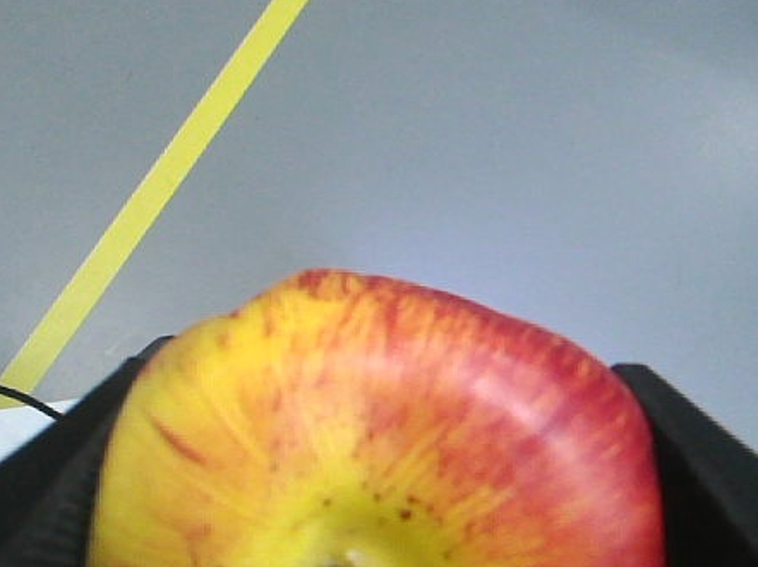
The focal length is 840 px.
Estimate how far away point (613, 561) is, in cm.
9.0
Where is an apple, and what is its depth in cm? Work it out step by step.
Pixel: (364, 461)
Edge pixels: (105, 459), (652, 459)
Size in the image = 652 - 105 = 547 px
Physical size ~ 6.2 cm
Depth = focal length * physical size / size in the image = 840 * 6.2 / 547 = 9.5 cm
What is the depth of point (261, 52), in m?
1.42
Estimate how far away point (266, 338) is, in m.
0.10
